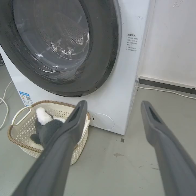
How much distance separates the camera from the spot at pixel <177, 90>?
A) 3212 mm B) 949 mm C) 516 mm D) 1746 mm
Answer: B) 949 mm
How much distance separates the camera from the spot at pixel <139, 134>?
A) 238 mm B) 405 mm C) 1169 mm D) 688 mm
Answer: D) 688 mm
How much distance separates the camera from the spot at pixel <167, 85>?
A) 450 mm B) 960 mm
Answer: B) 960 mm
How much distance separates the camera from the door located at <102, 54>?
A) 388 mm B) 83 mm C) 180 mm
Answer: A) 388 mm
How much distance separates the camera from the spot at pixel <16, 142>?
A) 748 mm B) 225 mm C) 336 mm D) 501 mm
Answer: D) 501 mm
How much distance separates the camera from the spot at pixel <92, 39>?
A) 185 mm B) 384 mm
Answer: B) 384 mm
